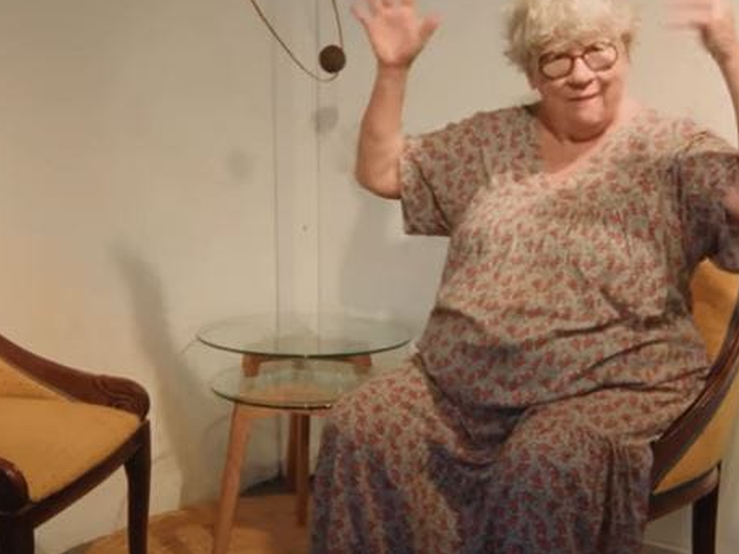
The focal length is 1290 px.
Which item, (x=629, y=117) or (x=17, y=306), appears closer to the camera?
(x=629, y=117)

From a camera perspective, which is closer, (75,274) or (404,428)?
(404,428)

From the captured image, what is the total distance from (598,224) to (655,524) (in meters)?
1.01

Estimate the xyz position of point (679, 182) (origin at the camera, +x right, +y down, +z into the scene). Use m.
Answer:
(0.56, -0.17, 2.35)

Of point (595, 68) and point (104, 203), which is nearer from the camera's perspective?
point (595, 68)

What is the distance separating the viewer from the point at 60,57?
9.80 feet

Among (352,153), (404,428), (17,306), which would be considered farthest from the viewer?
(352,153)

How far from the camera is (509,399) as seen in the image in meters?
2.29

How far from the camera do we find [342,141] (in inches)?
140

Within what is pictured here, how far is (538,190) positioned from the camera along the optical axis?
2426 millimetres

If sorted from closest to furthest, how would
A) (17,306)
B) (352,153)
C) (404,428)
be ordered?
(404,428)
(17,306)
(352,153)

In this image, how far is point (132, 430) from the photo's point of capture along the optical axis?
254cm

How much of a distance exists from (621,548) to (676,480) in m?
0.26

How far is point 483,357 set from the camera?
234 centimetres

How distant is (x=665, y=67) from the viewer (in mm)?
2899

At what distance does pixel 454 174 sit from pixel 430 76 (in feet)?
2.69

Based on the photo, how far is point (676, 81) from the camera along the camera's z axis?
9.46 feet

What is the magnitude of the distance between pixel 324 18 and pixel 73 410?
4.83 ft

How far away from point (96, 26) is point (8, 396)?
95cm

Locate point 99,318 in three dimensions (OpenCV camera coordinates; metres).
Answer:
(-0.67, 0.10, 3.15)

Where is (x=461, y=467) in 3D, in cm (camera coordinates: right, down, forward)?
(16, 33, 226)

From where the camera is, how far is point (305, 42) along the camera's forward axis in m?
3.54

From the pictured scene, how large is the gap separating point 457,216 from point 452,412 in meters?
0.42
